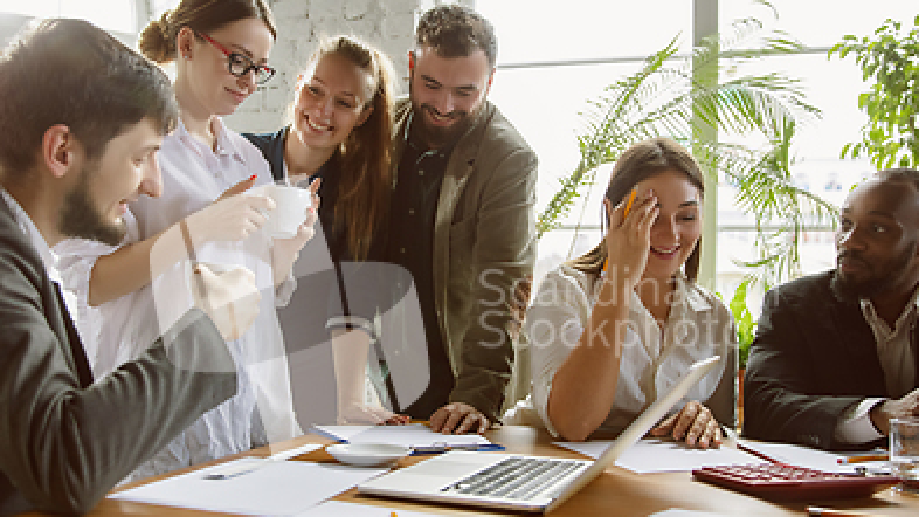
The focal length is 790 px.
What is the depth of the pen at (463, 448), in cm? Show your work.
Edges: (412, 450), (503, 446)
Real size across the view ≈ 14.3 cm
Size in the image = √((503 − 412)² + (450 − 446)²) = 91 px
Depth = focal length × real size ÷ size in the image = 790 × 14.3 ÷ 91 = 124.1 cm
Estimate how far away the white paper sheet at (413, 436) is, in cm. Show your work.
Edges: (324, 436), (484, 437)
Real size across the view ≈ 27.7 cm
Size in the image = √((484 − 324)² + (437 − 436)²) = 160 px
Depth = focal length × real size ÷ size in the image = 790 × 27.7 ÷ 160 = 136.8 cm
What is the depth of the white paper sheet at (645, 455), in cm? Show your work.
Edges: (553, 443), (763, 461)
Real size across the view ≈ 33.0 cm
Size in the image = √((763 − 553)² + (461 − 443)²) = 211 px
Depth = focal length × real size ÷ size in the image = 790 × 33.0 ÷ 211 = 123.6 cm
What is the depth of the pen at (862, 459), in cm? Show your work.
Edges: (836, 460), (889, 457)
Real size across the view ≈ 8.4 cm
Size in the image = √((889 − 836)² + (460 − 457)²) = 53 px
Depth = focal length × real size ÷ size in the image = 790 × 8.4 ÷ 53 = 125.2 cm
